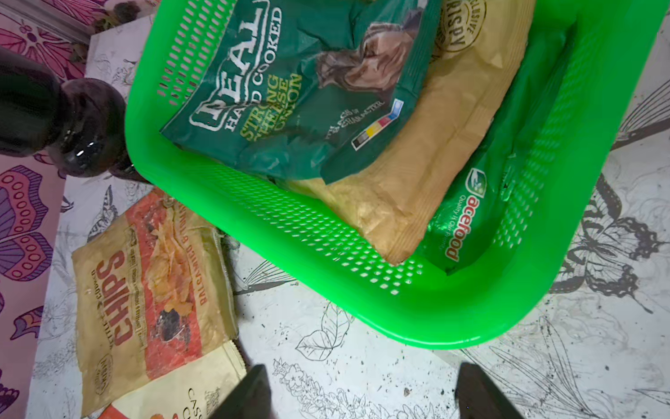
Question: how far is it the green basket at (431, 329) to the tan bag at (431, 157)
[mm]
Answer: 105 millimetres.

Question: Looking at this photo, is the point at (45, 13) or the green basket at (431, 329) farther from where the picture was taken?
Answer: The point at (45, 13).

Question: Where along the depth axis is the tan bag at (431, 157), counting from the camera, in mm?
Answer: 201 millimetres.

